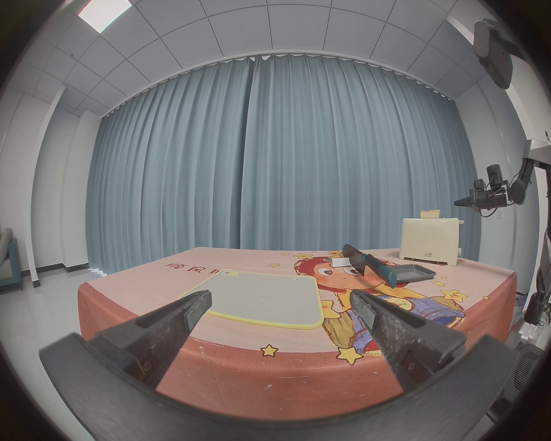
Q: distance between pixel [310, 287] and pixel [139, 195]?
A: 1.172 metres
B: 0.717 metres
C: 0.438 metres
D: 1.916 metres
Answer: D
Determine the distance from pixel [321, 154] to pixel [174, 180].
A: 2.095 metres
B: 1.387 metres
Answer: B
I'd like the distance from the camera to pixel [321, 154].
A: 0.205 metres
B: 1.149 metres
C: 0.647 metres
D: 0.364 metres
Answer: B
